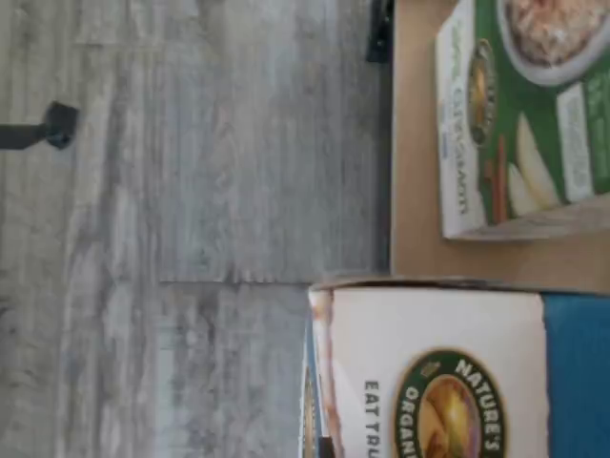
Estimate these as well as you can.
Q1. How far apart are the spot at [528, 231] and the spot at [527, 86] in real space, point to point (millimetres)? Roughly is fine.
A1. Straight line: 83 millimetres.

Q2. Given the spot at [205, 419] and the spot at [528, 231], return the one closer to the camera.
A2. Closer: the spot at [528, 231]

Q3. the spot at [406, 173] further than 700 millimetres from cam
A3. no

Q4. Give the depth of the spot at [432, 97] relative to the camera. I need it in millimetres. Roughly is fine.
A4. Roughly 358 millimetres from the viewpoint.

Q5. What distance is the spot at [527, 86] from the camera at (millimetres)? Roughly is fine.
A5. Depth: 223 millimetres.

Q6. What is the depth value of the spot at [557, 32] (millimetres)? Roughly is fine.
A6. I'd say 201 millimetres.

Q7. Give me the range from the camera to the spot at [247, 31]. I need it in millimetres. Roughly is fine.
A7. Estimated at 443 millimetres.

